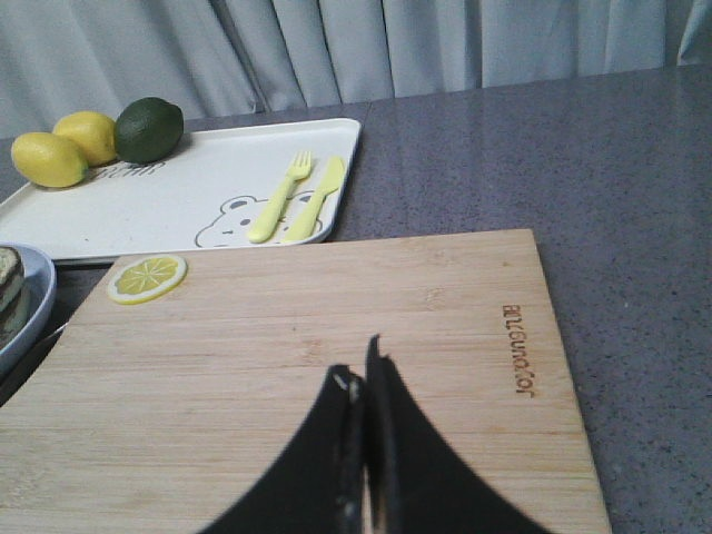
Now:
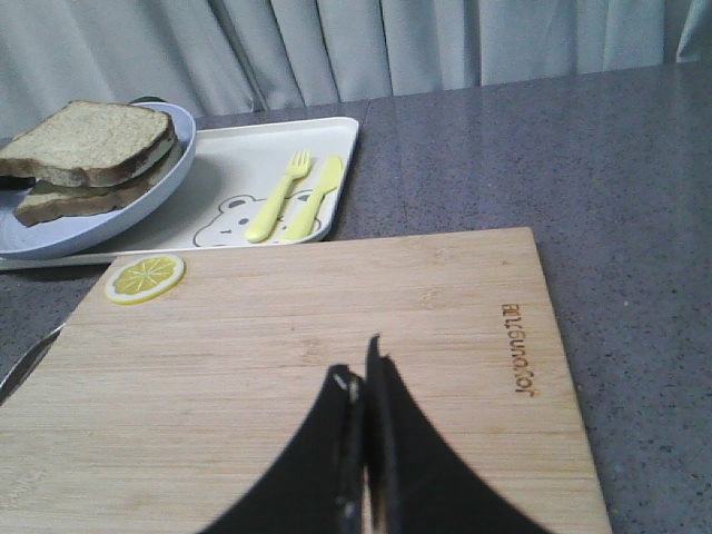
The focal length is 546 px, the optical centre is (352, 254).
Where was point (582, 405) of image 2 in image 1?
[582, 406]
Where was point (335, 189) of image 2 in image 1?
[336, 190]
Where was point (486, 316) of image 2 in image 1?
[487, 317]
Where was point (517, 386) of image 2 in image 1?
[518, 387]
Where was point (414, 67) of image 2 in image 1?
[415, 68]
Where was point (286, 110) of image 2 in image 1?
[287, 111]
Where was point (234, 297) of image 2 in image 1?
[235, 297]
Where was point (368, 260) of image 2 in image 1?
[370, 261]
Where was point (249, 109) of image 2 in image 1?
[251, 110]
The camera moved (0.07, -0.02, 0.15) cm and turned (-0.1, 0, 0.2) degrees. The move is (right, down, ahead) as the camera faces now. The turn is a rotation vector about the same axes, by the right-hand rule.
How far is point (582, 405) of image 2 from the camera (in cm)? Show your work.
In image 1: (582, 406)
Lens distortion: small
Without the rotation = (582, 406) rotated by (0.1, 0, -0.2) degrees = (582, 404)
Shift in y = 404 − 405 = -1 px, too small to triangulate
Depth by eye ≈ 28.6 cm
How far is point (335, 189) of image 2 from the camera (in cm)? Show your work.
In image 1: (336, 190)
Lens distortion: small
Without the rotation = (336, 190) rotated by (0.1, 0, -0.2) degrees = (336, 189)
Shift in x = 336 − 335 = 1 px, too small to triangulate
Depth by eye ≈ 51.5 cm
